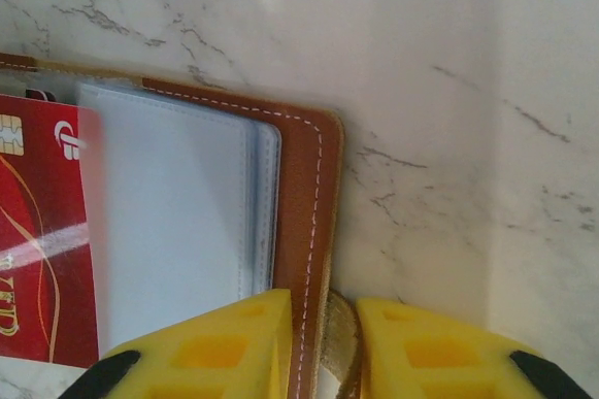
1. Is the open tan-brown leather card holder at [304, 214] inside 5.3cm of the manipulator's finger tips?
yes
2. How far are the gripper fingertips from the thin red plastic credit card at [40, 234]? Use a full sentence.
The gap from the gripper tips to the thin red plastic credit card at [40, 234] is around 3.5in.
